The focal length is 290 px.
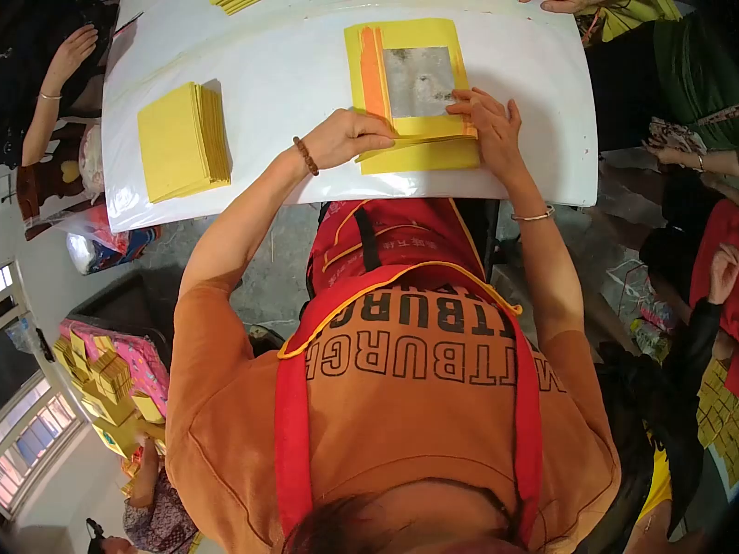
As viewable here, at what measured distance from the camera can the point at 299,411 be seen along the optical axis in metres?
0.17

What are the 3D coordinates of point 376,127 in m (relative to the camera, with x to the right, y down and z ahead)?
(0.009, -0.175, 0.300)

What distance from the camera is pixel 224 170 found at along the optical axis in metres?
0.38

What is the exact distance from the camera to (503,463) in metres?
0.13

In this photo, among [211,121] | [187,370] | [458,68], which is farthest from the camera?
[211,121]

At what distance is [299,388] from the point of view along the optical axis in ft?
0.60

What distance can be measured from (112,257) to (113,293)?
25.3cm

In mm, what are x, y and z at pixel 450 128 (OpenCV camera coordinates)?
(106, -190, 318)

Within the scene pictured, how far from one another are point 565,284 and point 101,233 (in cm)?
147.5

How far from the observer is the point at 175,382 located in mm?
173

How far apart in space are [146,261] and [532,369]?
2292 millimetres

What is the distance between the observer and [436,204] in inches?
18.60

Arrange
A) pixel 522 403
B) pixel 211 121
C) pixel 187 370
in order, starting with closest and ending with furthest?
pixel 522 403 → pixel 187 370 → pixel 211 121

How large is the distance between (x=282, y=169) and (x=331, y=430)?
26.3 cm

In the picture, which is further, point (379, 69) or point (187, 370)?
point (379, 69)

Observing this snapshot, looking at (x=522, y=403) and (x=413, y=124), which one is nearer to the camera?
(x=522, y=403)

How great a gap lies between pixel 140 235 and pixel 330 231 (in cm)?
143.9

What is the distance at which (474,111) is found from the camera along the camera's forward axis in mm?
275

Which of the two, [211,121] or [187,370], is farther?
[211,121]

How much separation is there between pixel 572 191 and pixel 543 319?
0.704ft

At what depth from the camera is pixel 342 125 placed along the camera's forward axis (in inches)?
10.92

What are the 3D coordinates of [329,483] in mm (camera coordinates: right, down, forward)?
(-21, 116, 128)

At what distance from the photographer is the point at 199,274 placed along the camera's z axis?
0.28m
